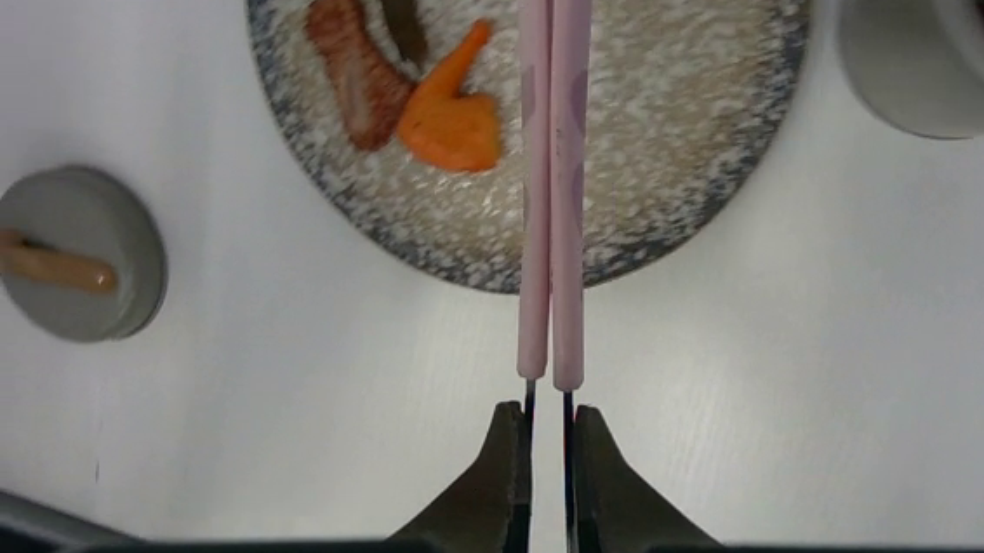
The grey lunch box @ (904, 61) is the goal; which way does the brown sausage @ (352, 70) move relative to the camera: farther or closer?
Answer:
closer
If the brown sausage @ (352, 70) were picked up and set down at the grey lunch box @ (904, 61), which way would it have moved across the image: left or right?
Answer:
right
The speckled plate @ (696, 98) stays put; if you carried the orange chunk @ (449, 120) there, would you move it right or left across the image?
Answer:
right
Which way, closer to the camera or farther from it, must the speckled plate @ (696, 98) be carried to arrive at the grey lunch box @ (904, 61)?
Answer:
closer
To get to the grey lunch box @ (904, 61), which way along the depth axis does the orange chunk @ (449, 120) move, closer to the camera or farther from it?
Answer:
closer
